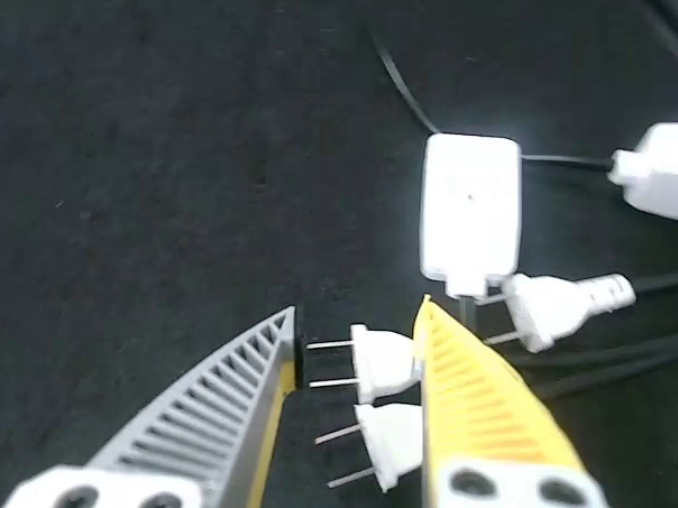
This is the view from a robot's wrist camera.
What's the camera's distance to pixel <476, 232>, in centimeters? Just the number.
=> 16.4
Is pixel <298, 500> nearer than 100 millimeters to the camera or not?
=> no
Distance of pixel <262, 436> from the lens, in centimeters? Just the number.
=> 9.4
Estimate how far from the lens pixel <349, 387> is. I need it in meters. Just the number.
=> 0.165
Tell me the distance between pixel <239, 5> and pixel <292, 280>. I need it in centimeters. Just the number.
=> 13.4
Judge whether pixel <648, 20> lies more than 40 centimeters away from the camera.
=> no
